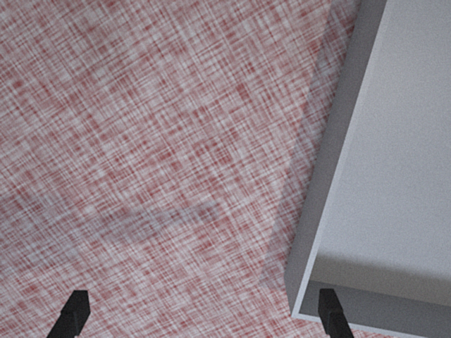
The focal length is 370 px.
(1) What would it take, sideways and vertically, for the arm to point at point (423, 198)? Use centimetres.
Solution: 15.6 to the right, 0.3 up
(2) Quick one: fingertip distance to point (178, 258)? Use centimetres. Number only.
Solution: 13.6
(3) Sideways move to line up with point (115, 220), please. Use centimetres.
Solution: 7.7 to the left
(4) Robot self-check: advance 30 centimetres in gripper direction; still short of point (115, 220)? Return a boolean.
Solution: False
